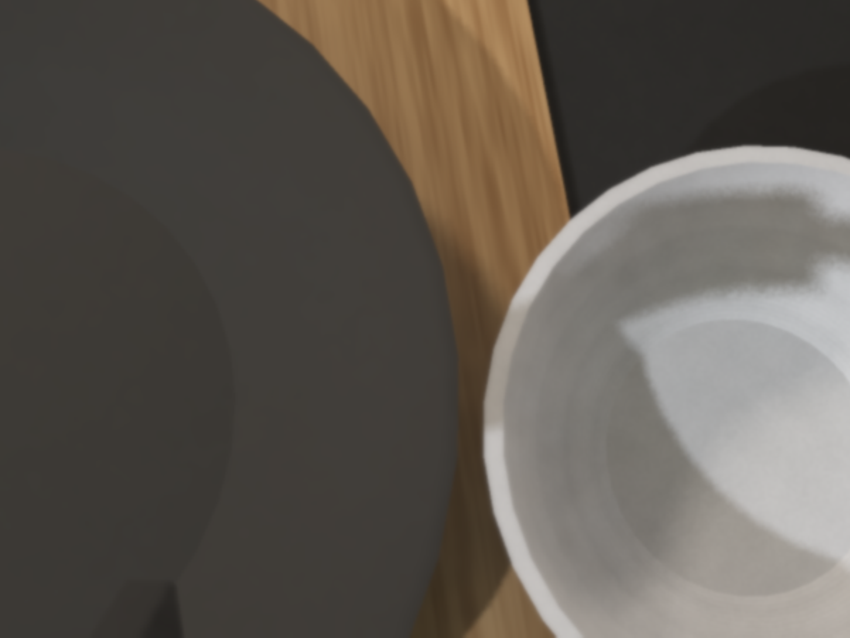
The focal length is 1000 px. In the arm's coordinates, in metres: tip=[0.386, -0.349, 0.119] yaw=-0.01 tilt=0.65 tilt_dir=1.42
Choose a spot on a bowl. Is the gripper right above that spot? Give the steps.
Bowl: at (784, 415)
Spot straight below the gripper: (577, 622)
Offset right in the picture: about 0.044 m
Offset up in the picture: about 0.037 m
Picture right, in the arm's axes = (cos(yaw), sin(yaw)) = (cos(-0.01), sin(-0.01)) = (1.000, -0.010)
Picture up, in the arm's axes = (-sin(yaw), cos(yaw)) = (0.010, 1.000)
Move = offset right * picture right + offset up * picture up = 0.044 * (1.000, -0.010) + 0.037 * (0.010, 1.000) = (0.044, 0.037) m
Target = tip + move = (0.386, -0.349) + (0.044, 0.037) = (0.430, -0.312) m
Distance to move = sqrt(0.044^2 + 0.037^2) = 0.057 m
Lined up (within 0.02 m)? 0.057 >= 0.02, so no
